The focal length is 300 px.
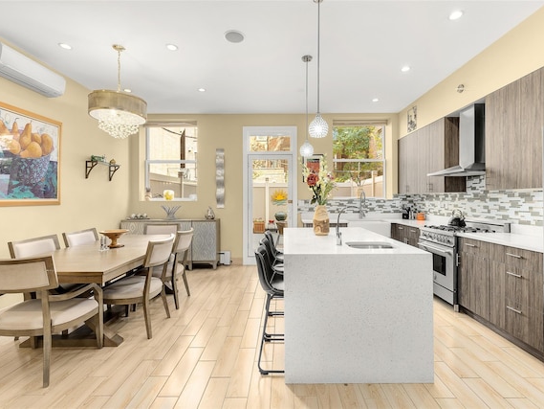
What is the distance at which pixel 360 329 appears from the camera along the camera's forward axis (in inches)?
78.7

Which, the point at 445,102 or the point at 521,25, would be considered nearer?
the point at 521,25

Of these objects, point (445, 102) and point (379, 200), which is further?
point (379, 200)

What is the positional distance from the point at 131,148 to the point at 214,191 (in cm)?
184

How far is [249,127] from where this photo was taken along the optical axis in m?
5.79

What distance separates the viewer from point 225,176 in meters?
5.85

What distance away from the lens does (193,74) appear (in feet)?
13.2

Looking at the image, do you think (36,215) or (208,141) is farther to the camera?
(208,141)

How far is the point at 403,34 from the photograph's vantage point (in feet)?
9.73

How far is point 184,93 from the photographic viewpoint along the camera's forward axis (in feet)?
15.6

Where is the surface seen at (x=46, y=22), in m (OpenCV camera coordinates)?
(-2.15, -1.74, 2.94)

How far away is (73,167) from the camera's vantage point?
4.36m

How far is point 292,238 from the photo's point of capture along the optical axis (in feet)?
9.14

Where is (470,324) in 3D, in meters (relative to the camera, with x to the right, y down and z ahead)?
(2.03, 1.22, 2.95)

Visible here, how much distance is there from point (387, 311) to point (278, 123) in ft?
14.6

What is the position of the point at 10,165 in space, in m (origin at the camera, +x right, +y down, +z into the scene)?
(-2.82, -0.42, 3.34)

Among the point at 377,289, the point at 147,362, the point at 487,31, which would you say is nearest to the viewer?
the point at 377,289

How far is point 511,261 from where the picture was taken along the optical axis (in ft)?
8.15

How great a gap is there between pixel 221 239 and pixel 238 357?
352 centimetres

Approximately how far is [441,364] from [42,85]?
191 inches

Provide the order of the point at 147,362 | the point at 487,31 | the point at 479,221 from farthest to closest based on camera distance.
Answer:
the point at 479,221 → the point at 487,31 → the point at 147,362

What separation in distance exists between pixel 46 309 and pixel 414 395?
8.26 ft

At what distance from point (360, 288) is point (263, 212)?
396 centimetres
